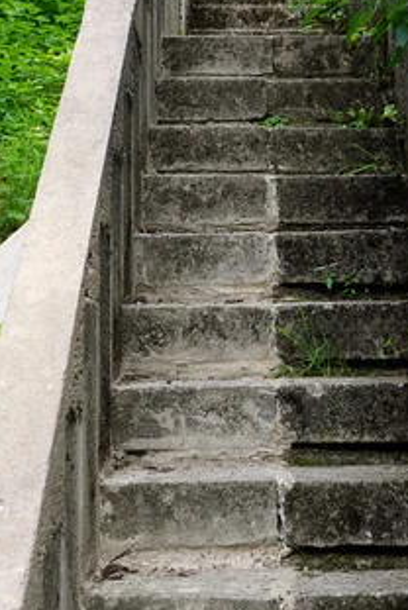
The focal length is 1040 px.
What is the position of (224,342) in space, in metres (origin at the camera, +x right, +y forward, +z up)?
(0.08, 3.78, -0.13)

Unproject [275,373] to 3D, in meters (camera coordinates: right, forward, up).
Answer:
(0.25, 3.63, -0.24)

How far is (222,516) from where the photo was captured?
127 inches

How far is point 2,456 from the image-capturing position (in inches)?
99.7

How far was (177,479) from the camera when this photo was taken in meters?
3.23

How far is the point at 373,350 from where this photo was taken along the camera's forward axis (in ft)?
12.1

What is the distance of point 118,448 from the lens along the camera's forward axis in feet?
11.3

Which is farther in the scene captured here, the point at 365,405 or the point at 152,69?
the point at 152,69

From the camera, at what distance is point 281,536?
320 centimetres

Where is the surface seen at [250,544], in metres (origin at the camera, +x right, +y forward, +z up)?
(0.14, 3.22, -0.72)

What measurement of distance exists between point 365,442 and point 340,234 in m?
0.93

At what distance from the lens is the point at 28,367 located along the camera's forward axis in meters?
2.70

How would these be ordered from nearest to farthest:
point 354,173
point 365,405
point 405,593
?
1. point 405,593
2. point 365,405
3. point 354,173

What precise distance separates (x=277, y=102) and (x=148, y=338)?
160 centimetres

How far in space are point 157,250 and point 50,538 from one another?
1682 mm

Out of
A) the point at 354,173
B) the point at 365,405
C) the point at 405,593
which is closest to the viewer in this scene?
the point at 405,593

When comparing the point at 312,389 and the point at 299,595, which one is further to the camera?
the point at 312,389

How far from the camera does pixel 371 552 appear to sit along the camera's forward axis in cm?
317

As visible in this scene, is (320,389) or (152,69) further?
(152,69)

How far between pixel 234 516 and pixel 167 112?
2.24m

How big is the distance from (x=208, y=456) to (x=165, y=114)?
1.96 metres

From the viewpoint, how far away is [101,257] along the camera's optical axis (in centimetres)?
329

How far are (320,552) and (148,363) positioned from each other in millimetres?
951
